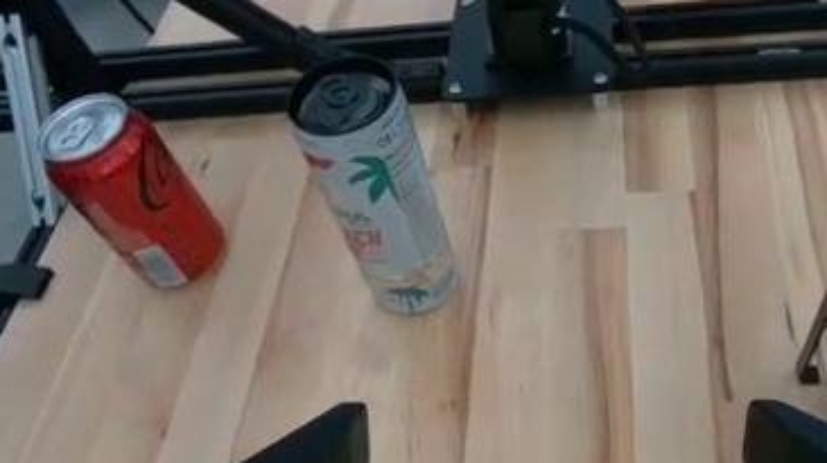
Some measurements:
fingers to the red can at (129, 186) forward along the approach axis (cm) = 34
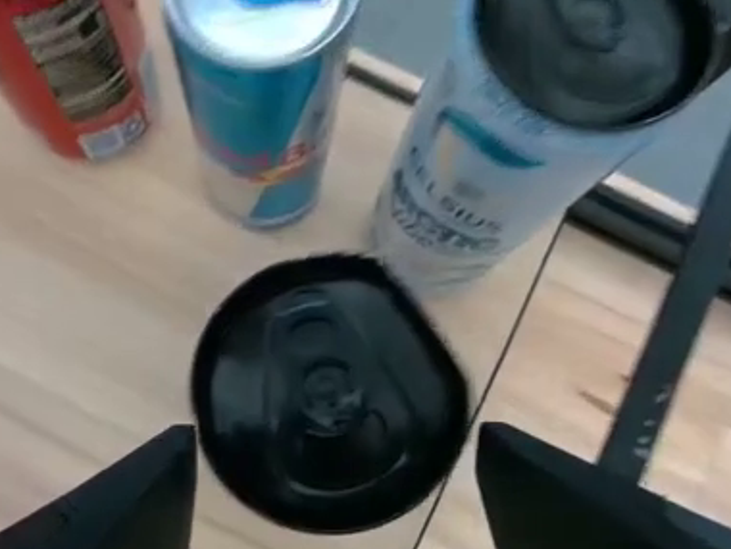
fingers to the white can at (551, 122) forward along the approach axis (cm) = 5
